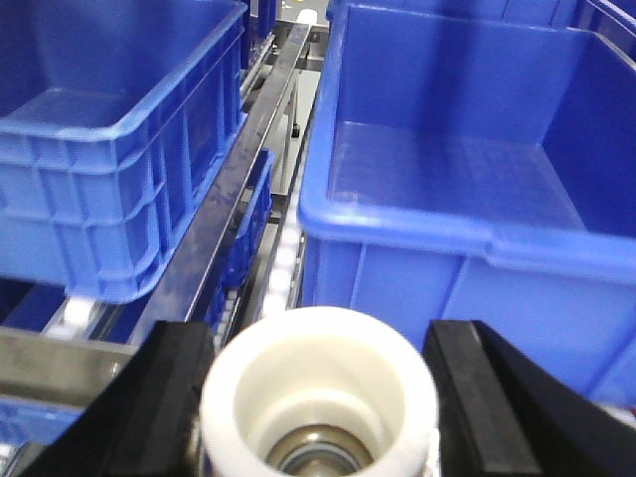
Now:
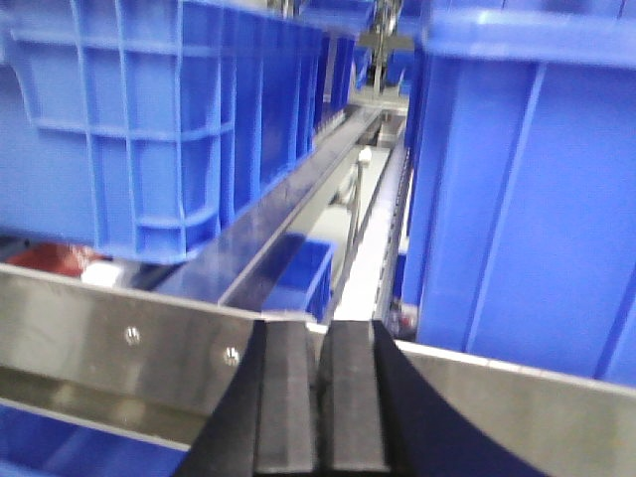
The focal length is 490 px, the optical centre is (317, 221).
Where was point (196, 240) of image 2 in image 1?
[144, 275]
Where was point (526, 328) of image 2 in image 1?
hidden
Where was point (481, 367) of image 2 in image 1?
hidden
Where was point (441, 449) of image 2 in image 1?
on the gripper
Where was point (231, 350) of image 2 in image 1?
hidden
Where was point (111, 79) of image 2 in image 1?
[63, 187]
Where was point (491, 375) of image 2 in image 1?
hidden
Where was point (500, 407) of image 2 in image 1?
hidden
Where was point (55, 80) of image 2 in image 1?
[15, 186]
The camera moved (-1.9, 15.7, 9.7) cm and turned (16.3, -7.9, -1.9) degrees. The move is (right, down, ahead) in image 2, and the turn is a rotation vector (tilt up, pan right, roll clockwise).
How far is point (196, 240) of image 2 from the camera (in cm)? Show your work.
Same point in image 1: (144, 275)
Lens distortion: small
With the camera's turn undone = (144, 275) rotated by (-16.3, 7.9, 1.9) degrees = (204, 415)
Shift in y = 415 - 240 = 175 px
Pixels from centre = 415 - 221 = 194 px
Depth = (focal length · move down - pixels from centre · move ahead) / shift = (490 · 15.7 - 194 · 9.7) / 175 = (7693 - 1881.8) / 175 = 5811.2 / 175 = 33.2 cm
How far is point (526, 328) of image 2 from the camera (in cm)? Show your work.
Same point in image 1: hidden, so can't triangulate
Depth ≈ 25.7 cm
